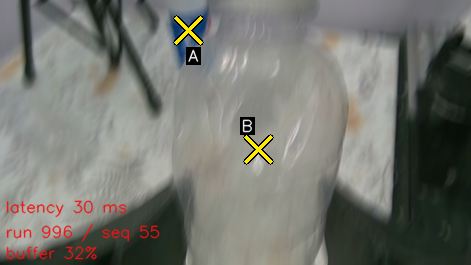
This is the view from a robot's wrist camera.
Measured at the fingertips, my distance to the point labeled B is 5.6 cm.
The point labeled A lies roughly 35.4 cm from the fingertips.
